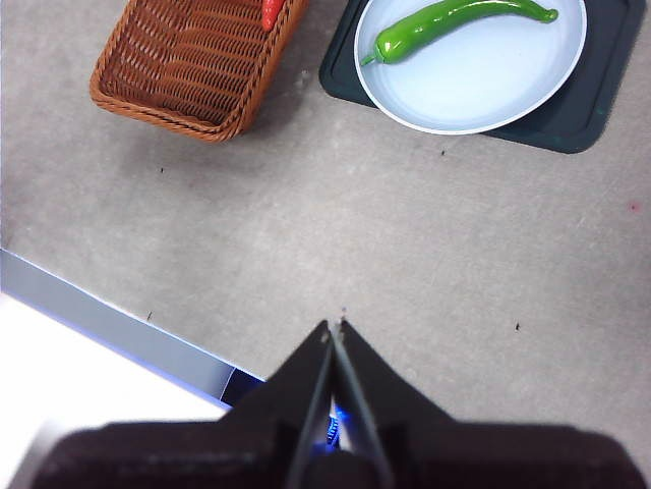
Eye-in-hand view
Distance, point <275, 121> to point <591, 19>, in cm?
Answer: 31 centimetres
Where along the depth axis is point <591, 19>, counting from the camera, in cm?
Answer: 41 centimetres
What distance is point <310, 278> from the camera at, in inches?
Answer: 17 inches
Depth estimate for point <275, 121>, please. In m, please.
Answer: 0.48 metres
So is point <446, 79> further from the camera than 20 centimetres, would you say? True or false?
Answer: True
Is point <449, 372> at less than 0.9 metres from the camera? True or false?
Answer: True
